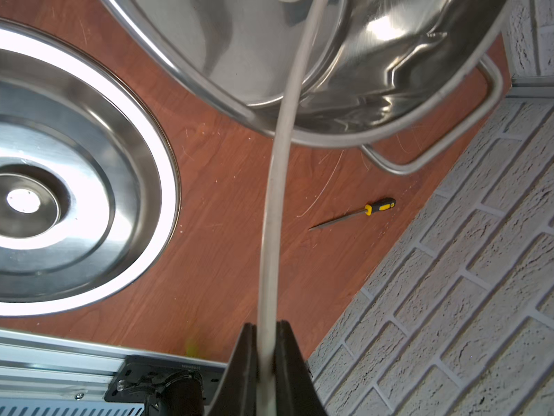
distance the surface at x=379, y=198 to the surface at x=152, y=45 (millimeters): 413
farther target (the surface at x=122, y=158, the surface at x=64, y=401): surface at x=64, y=401
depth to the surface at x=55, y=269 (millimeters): 227
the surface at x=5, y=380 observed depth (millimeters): 259
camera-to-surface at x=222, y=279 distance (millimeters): 340
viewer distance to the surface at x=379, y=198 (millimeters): 424
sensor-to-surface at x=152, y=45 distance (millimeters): 80
